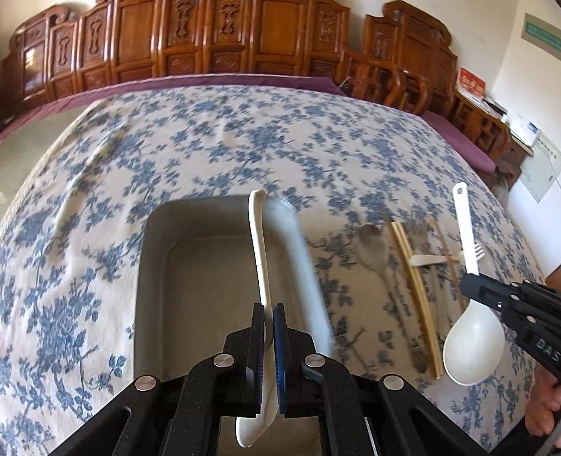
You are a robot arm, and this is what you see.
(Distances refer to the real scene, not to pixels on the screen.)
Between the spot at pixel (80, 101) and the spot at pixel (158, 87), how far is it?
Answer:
I get 41.1 cm.
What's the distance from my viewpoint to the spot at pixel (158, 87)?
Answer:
Approximately 85.1 cm.
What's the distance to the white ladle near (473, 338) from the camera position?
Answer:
About 14.0 cm.
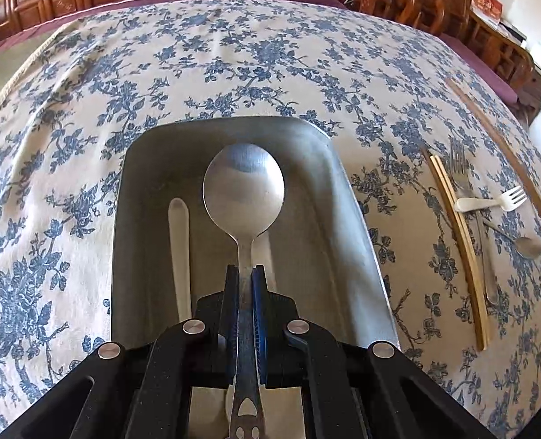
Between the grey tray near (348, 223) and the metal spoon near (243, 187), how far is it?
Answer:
I get 6.0 cm.
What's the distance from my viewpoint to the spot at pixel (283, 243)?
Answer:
Approximately 17.8 cm.
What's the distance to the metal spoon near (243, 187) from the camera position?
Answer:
About 13.8 cm.
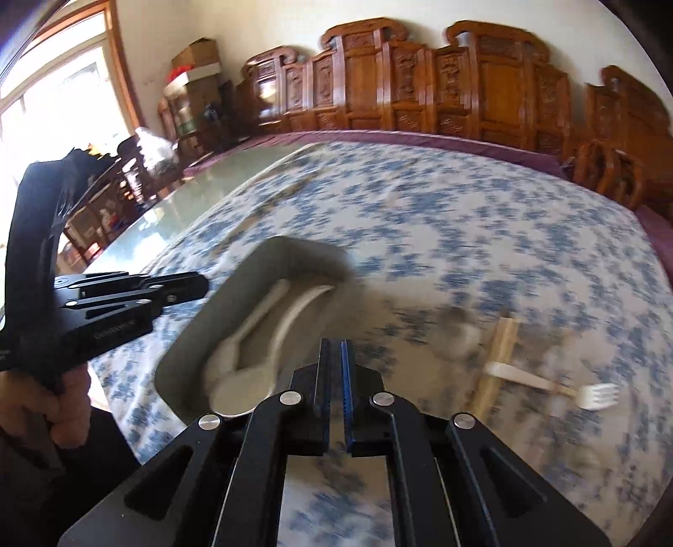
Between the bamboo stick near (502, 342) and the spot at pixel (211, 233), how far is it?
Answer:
I get 47.1 cm.
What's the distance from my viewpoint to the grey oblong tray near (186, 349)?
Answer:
Approximately 21.3 cm.
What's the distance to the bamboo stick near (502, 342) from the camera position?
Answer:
About 20.2 cm.
